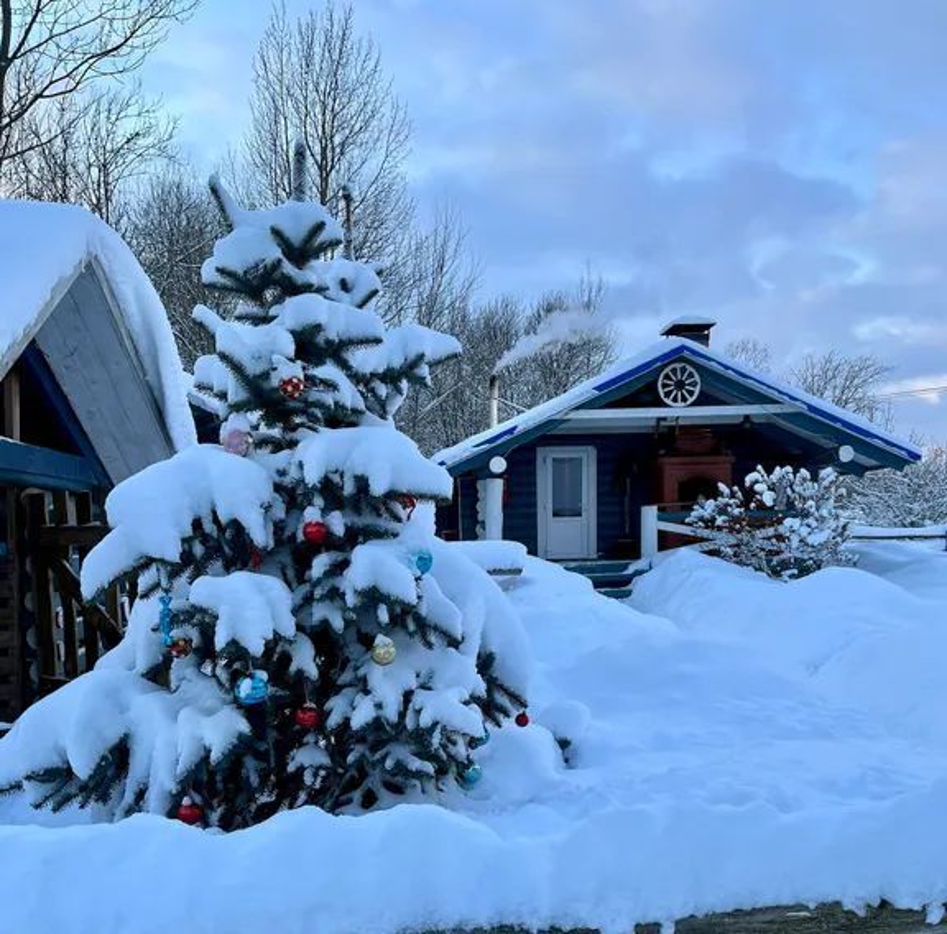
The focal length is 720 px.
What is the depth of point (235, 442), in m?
3.145
